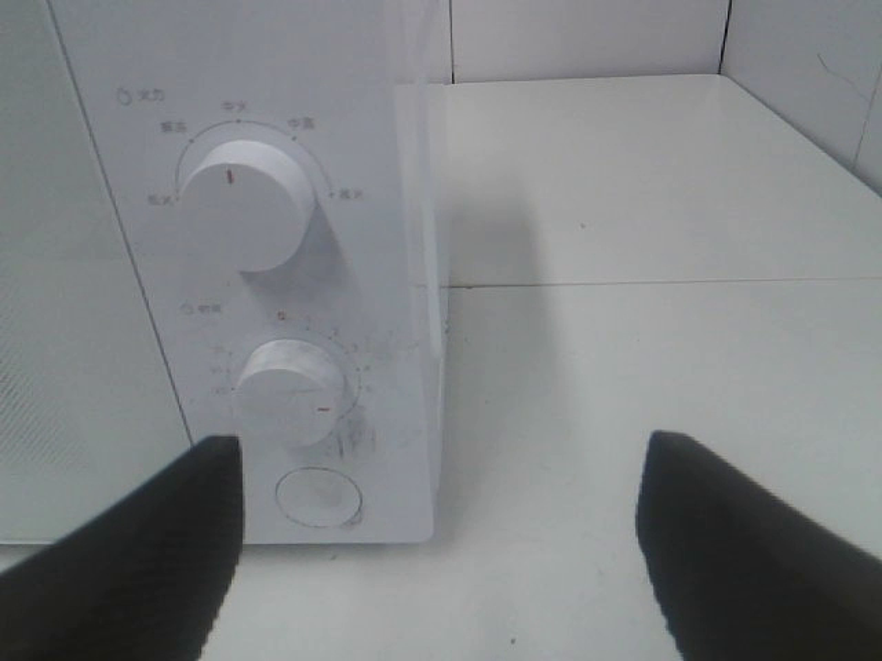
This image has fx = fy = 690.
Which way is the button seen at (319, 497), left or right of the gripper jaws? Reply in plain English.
In this image, the button seen at (319, 497) sits on the gripper's left.
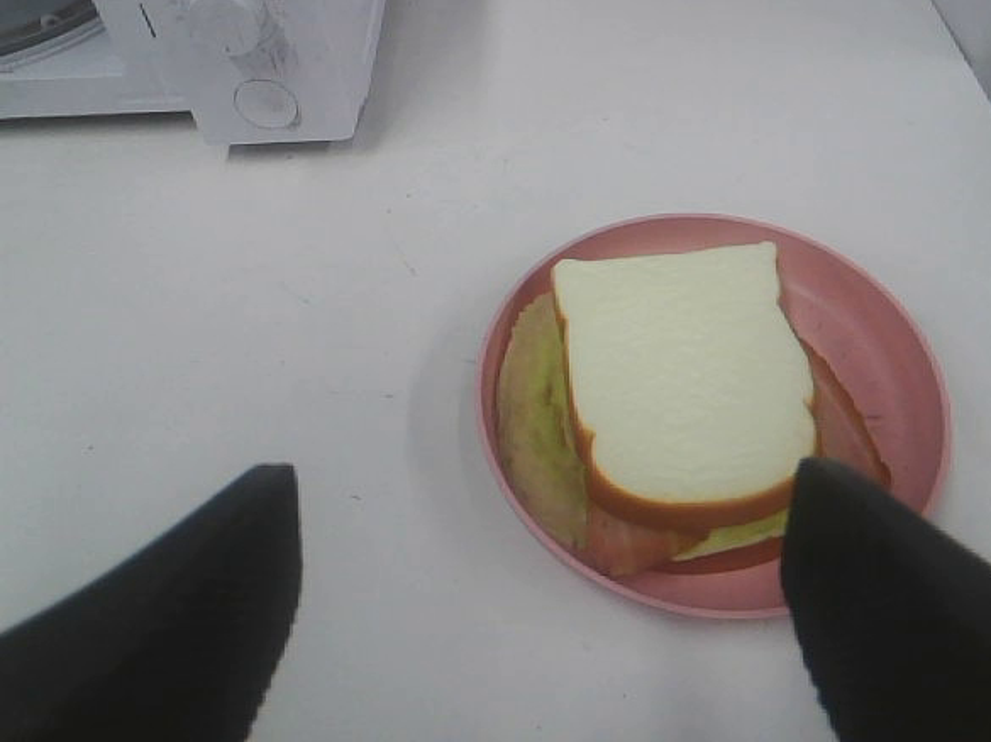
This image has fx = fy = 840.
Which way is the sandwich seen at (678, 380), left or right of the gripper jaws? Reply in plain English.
In this image, the sandwich seen at (678, 380) sits on the gripper's right.
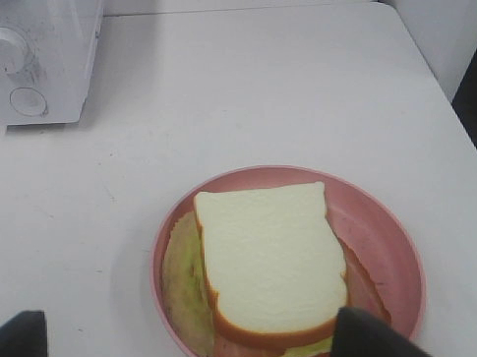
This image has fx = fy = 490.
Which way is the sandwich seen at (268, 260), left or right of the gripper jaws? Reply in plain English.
In this image, the sandwich seen at (268, 260) sits on the gripper's right.
